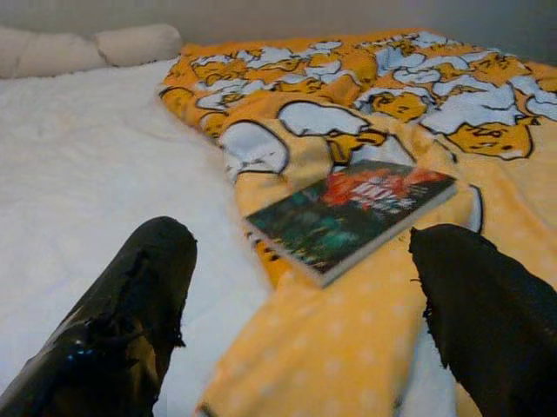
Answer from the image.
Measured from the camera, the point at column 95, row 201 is 52.3 cm away.
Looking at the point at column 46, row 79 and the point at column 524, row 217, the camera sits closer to the point at column 524, row 217.
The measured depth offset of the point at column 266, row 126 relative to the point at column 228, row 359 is 22.2 cm.
